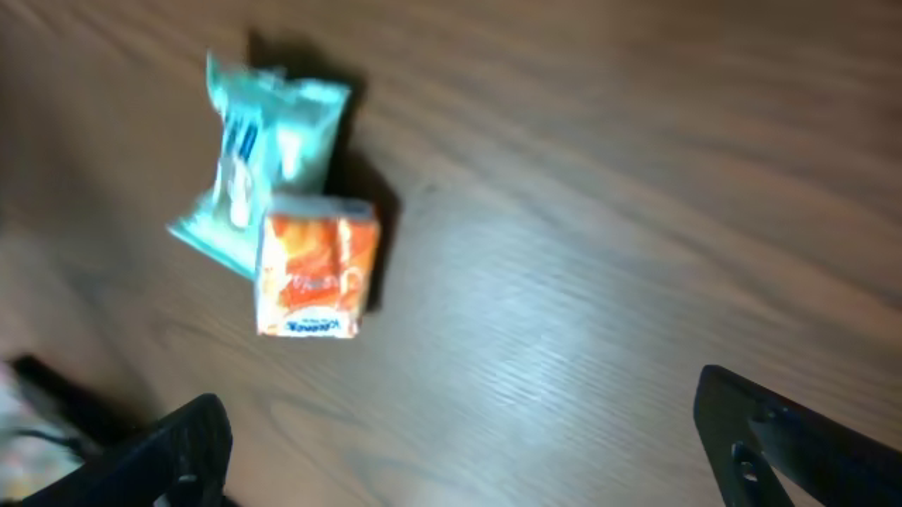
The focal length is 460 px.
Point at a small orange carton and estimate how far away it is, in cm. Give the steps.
Pixel: (316, 265)
Endpoints: (258, 261), (371, 274)
Span in pixels = √((371 − 258)² + (274 − 261)²) = 114 px
Physical span ≈ 5.3 cm
Distance from the camera = focal length × physical span / span in pixels = 460 × 5.3 / 114 = 21.4 cm
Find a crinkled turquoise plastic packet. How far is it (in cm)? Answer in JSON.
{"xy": [261, 155], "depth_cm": 20.9}
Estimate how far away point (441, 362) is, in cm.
25.3
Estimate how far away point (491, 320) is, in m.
0.23
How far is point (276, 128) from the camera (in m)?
0.20
